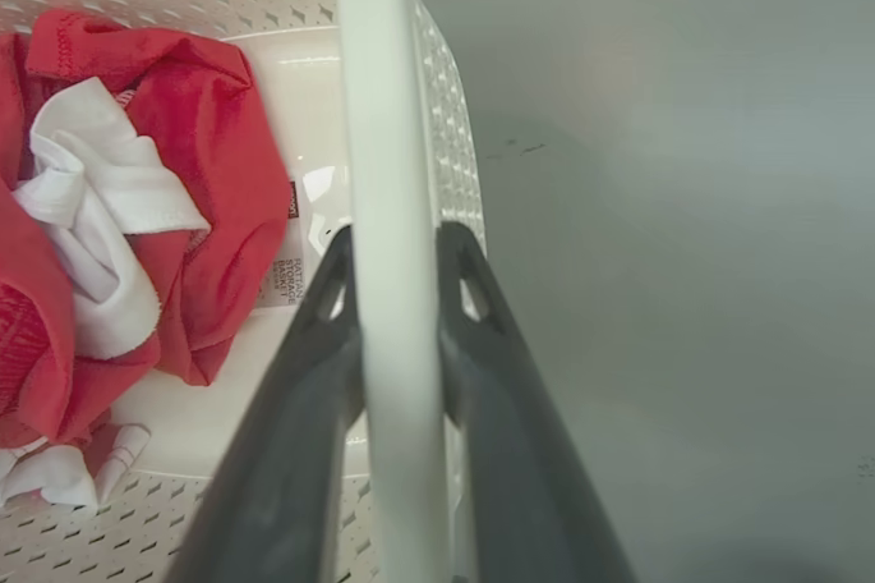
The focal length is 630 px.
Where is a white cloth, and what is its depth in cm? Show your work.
Location: (101, 193)
Edges: (62, 91), (156, 320)
Size in the image = √((156 − 62)² + (320 − 91)²) = 248 px
Actual size ≈ 8.8 cm
Distance from the camera = focal length × actual size / size in the image = 630 × 8.8 / 248 = 22.4 cm
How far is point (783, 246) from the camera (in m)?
0.285
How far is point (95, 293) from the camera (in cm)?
21.2
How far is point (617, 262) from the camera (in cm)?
30.4
